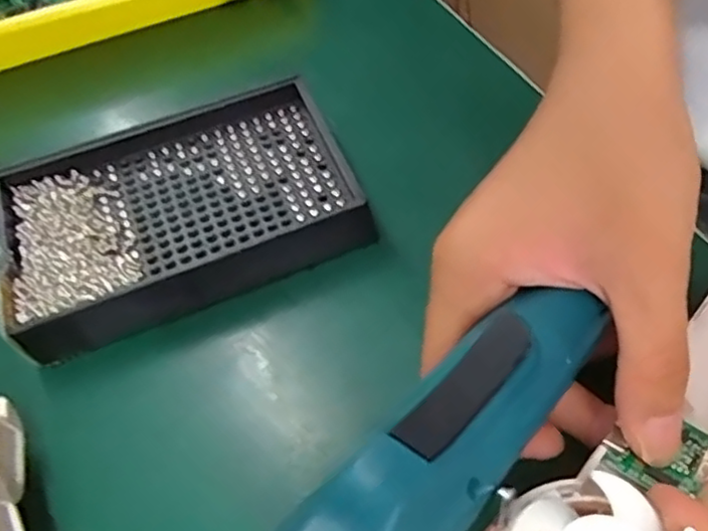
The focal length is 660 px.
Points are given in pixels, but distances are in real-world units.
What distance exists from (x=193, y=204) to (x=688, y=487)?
22.4cm

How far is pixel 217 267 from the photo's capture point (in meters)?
0.271

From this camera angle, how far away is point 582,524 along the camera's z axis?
0.511 ft

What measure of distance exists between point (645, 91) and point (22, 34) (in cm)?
30.6

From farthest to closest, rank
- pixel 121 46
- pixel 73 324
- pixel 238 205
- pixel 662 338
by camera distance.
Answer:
1. pixel 121 46
2. pixel 238 205
3. pixel 73 324
4. pixel 662 338

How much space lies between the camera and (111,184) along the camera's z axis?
31.6 centimetres

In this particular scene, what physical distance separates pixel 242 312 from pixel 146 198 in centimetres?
6.5

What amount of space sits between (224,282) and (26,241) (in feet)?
0.270

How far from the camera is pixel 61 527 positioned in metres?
0.249

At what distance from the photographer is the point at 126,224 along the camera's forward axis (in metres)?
0.300

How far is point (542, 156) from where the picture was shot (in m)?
0.195

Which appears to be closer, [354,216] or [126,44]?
[354,216]

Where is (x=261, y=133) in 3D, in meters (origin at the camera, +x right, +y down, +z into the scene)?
(-0.038, -0.058, 0.322)

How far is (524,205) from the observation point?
0.189m

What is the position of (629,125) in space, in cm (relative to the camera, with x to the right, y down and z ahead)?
(8.2, -4.2, 18.8)

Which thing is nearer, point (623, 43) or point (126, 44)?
point (623, 43)

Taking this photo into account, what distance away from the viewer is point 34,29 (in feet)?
1.227

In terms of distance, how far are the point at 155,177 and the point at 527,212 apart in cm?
18.4

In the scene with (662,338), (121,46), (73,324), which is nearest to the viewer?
(662,338)

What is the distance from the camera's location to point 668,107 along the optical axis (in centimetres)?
19.1

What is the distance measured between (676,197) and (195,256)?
18.5cm

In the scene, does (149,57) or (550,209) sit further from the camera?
(149,57)

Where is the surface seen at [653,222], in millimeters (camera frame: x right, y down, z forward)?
(87, -13, 180)
